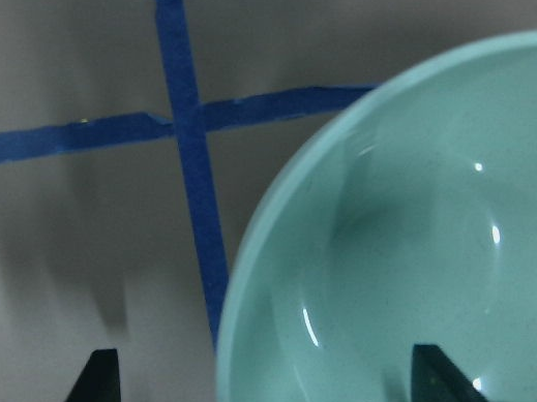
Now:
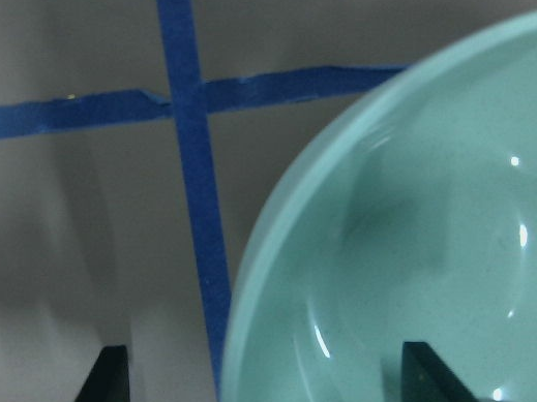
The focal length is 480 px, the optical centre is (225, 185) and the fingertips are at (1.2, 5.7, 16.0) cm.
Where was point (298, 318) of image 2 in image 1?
[293, 317]
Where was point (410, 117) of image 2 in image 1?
[391, 126]
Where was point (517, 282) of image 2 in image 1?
[495, 280]
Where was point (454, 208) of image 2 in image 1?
[435, 211]
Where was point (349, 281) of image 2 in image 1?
[339, 281]
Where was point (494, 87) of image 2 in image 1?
[464, 101]
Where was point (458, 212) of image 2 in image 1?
[439, 215]
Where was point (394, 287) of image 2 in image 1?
[382, 286]
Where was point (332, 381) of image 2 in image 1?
[325, 374]
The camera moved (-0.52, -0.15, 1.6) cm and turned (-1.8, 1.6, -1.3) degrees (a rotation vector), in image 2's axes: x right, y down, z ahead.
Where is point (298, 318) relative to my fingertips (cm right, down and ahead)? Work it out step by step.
Match in image 1: (293, 317)
Lens distortion: small
Corrected for the turn = (293, 317) rotated by (1.8, -1.6, 1.3) degrees = (276, 302)
Shift in x = 276 − 298 = -22 px
Pixels from centre = 276 − 225 = 51 px
Depth = (focal length × move right − pixels from centre × move ahead) / shift = (480 × (-0.52) − 51 × 1.6) / (-22) = (-249.6 − 81.6) / (-22) = -331.2 / (-22) = 15.1 cm
Right of the camera = (x − centre x) × depth / focal length = (298 − 225) × 15.1 / 480 = 2.3 cm
Down from the camera = (y − centre y) × depth / focal length = (318 − 185) × 15.1 / 480 = 4.2 cm
From the fingertips = (right, down, depth) − fingertips = (2.3, 4.2, 15.1) − (1.2, 5.7, 16.0) = (1.1, -1.5, -0.9) cm
Between the fingers? maybe
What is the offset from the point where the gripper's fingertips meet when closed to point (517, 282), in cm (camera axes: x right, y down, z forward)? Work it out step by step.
Match in image 1: (495, 280)
Lens distortion: small
Corrected for the turn = (495, 280) rotated by (1.8, -1.6, 1.3) degrees = (474, 269)
Shift in x = 474 − 517 = -43 px
Pixels from centre = 474 − 225 = 249 px
Depth = (focal length × move right − pixels from centre × move ahead) / shift = (480 × (-0.52) − 249 × 1.6) / (-43) = (-249.6 − 398.4) / (-43) = -648 / (-43) = 15.1 cm
Right of the camera = (x − centre x) × depth / focal length = (517 − 225) × 15.1 / 480 = 9.2 cm
Down from the camera = (y − centre y) × depth / focal length = (282 − 185) × 15.1 / 480 = 3.1 cm
From the fingertips = (right, down, depth) − fingertips = (9.2, 3.1, 15.1) − (1.2, 5.7, 16.0) = (8.0, -2.6, -0.9) cm
Between the fingers? no
